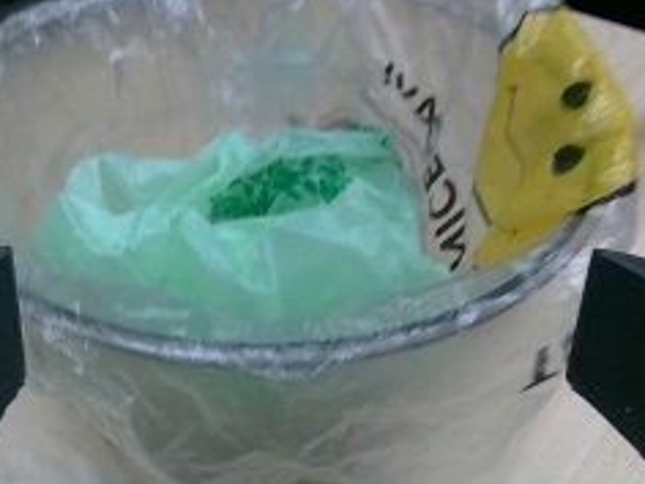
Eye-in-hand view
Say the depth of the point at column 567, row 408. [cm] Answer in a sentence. From the lens, the point at column 567, row 408 is about 27.7 cm away.
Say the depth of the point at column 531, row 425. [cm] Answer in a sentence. From the lens, the point at column 531, row 425 is about 26.9 cm away.
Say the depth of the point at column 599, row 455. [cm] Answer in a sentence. From the lens, the point at column 599, row 455 is about 26.3 cm away.
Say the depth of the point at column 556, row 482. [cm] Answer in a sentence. From the lens, the point at column 556, row 482 is about 25.2 cm away.
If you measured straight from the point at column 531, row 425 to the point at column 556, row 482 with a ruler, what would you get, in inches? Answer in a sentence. The straight-line distance between the point at column 531, row 425 and the point at column 556, row 482 is 1.0 in.
